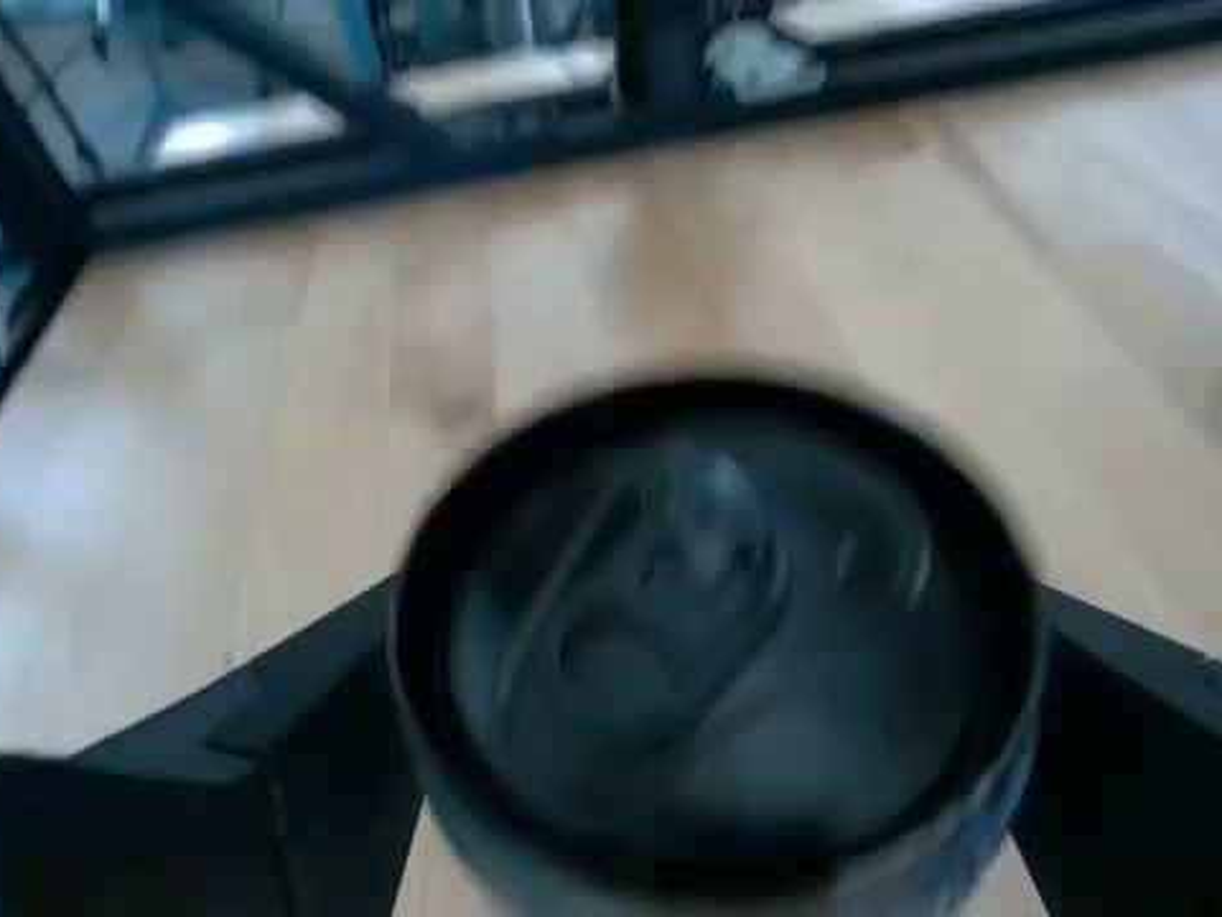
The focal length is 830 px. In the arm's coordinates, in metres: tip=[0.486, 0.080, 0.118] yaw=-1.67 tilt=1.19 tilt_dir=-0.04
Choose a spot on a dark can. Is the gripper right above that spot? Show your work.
Dark can: at (719, 650)
Where the gripper would land: (693, 601)
Offset right in the image ≈ 0.002 m
Offset up in the image ≈ -0.023 m
Image right, in the arm's axes = (cos(yaw), sin(yaw)) = (cos(-1.67), sin(-1.67)) = (-0.099, -0.995)
Image up, in the arm's axes = (-sin(yaw), cos(yaw)) = (0.995, -0.099)
Move = offset right · image right + offset up · image up = 0.002 · (-0.099, -0.995) + (-0.023) · (0.995, -0.099) = (-0.023, 0.000) m
Goal = tip + move = (0.486, 0.080) + (-0.023, 0.000) = (0.463, 0.080) m
Length of the move = √((-0.023)² + 0.000²) = 0.023 m
Lined up (within 0.02 m)? 0.023 ≥ 0.02, so no
